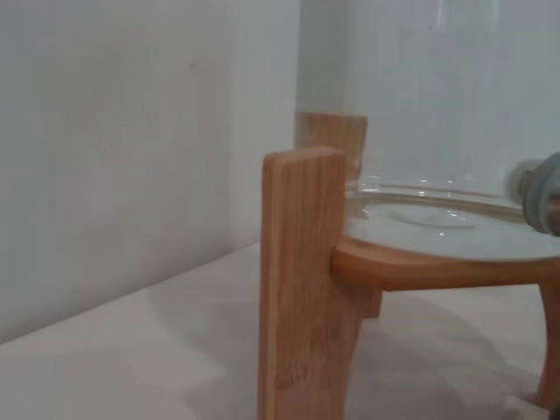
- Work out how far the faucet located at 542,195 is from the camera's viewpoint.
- It's about 196 millimetres away.
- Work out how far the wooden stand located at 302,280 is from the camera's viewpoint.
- It's about 212 millimetres away.
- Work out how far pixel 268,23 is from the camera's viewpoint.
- It's about 447 millimetres away.
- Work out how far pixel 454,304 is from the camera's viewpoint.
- It's about 401 millimetres away.
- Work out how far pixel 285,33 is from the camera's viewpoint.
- It's about 467 millimetres away.
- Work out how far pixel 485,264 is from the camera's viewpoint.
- It's about 206 millimetres away.
